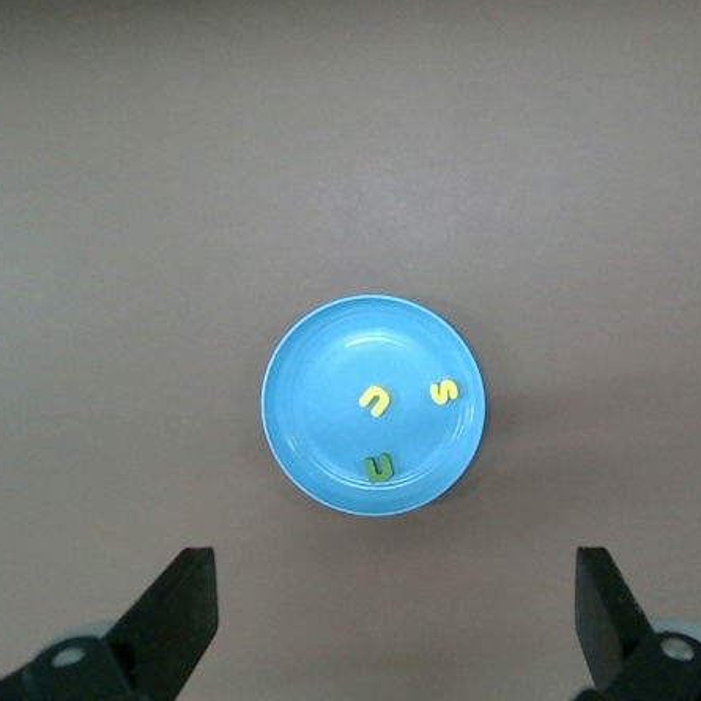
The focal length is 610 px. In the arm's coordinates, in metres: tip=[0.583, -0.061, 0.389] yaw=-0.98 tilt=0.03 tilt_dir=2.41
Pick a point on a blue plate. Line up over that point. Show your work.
Blue plate: at (366, 456)
Spot straight below the gripper: (436, 358)
Error right in the image ≈ -0.066 m
Error up in the image ≈ -0.088 m
Image right, in the arm's axes = (cos(yaw), sin(yaw)) = (cos(-0.98), sin(-0.98)) = (0.557, -0.830)
Image up, in the arm's axes = (-sin(yaw), cos(yaw)) = (0.830, 0.557)
Move = error right × image right + error up × image up = -0.066 × (0.557, -0.830) + (-0.088) × (0.830, 0.557) = (-0.110, 0.006) m
Goal = tip + move = (0.583, -0.061) + (-0.110, 0.006) = (0.473, -0.055) m
Distance to move = √((-0.110)² + 0.006²) = 0.110 m
Lined up already (within 0.02 m)? 0.110 ≥ 0.02, so no
